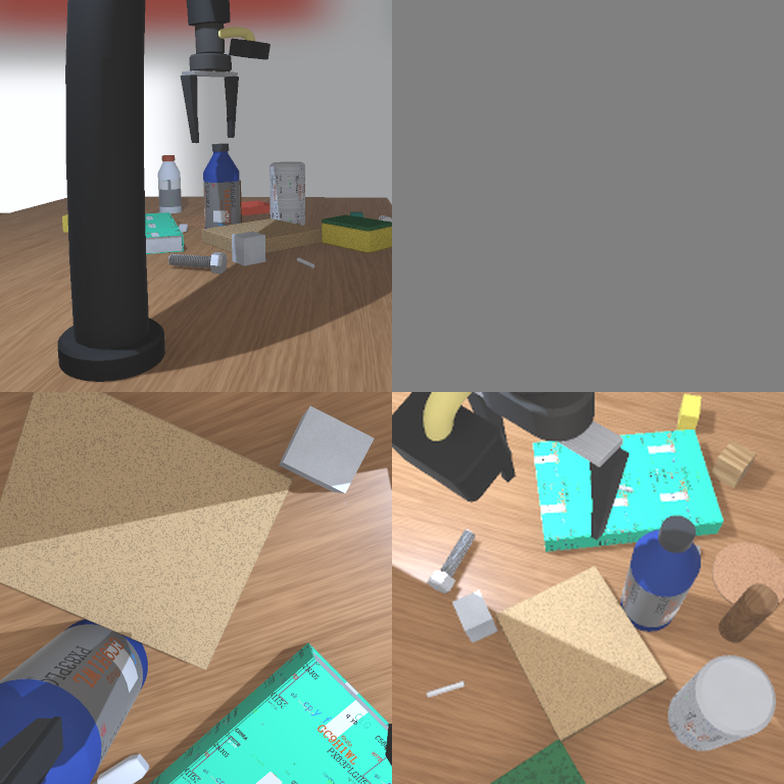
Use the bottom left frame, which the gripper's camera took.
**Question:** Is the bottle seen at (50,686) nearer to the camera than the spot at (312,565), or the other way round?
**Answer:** bottle seen at (50,686)

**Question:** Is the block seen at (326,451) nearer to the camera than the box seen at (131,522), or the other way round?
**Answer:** block

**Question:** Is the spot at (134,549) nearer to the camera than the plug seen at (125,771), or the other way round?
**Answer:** spot at (134,549)

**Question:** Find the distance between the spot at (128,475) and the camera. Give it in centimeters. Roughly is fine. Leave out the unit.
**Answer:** 26

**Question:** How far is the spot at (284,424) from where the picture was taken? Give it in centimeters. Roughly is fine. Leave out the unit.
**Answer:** 27

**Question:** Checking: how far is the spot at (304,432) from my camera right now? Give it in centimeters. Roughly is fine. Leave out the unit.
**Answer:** 23

